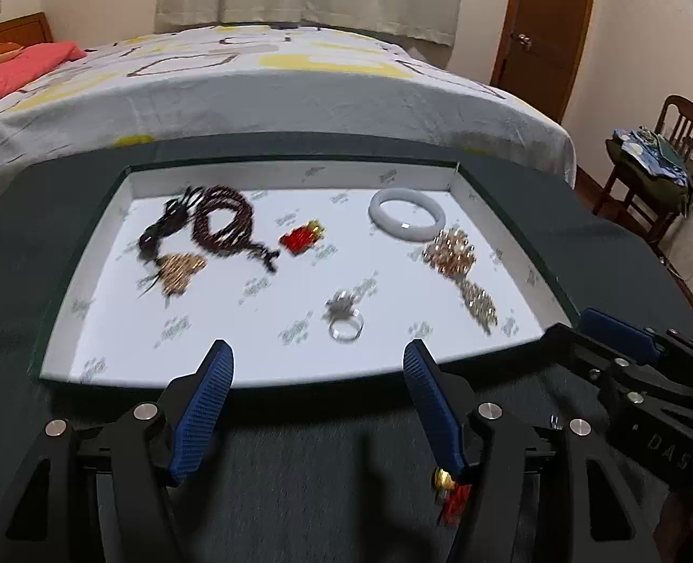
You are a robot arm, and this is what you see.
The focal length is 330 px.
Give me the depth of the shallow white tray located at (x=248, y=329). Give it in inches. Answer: about 7.2 inches
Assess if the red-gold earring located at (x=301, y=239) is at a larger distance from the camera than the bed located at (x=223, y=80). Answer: no
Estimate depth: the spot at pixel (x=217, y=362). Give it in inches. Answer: about 3.9 inches
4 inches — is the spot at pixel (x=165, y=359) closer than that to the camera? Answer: no
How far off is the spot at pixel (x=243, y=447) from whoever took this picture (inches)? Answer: about 5.4 inches
